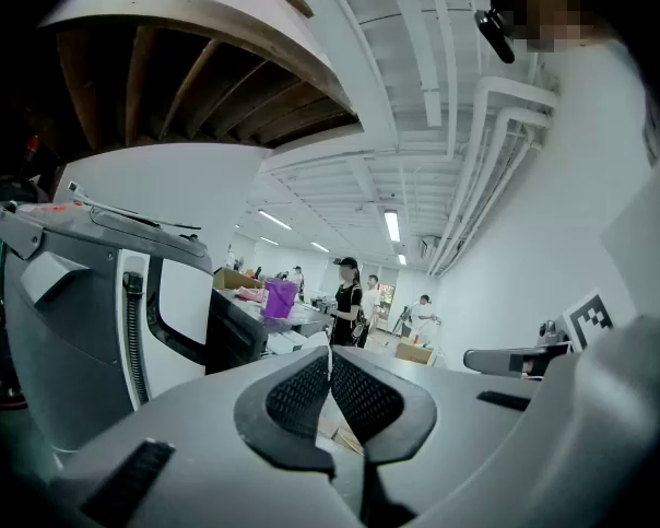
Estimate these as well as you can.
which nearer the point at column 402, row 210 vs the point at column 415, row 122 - The point at column 415, row 122
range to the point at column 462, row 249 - 8 feet
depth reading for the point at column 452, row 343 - 6 feet
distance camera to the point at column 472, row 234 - 6 feet
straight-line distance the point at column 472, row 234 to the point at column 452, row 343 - 5 feet
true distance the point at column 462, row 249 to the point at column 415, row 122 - 8 feet
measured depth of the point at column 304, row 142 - 5 feet
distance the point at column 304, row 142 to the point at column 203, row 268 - 6 feet
